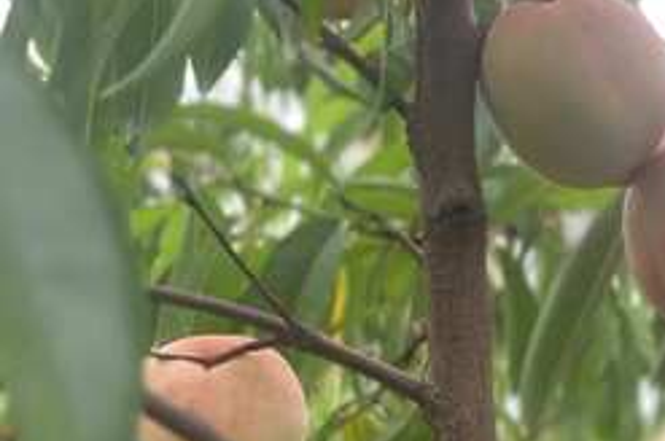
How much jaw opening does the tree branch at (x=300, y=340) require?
0.007 m
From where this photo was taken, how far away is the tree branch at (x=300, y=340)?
The depth is 0.927 m.
